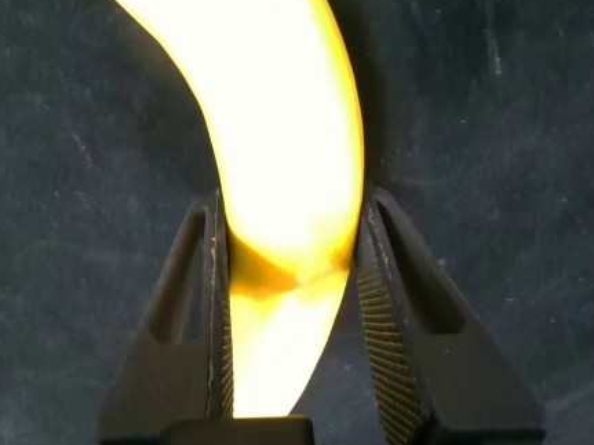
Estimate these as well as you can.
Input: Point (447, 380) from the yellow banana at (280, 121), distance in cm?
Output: About 6.2 cm.
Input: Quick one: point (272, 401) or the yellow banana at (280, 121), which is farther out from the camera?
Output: Point (272, 401).
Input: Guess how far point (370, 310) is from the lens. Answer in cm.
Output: About 10.5 cm.
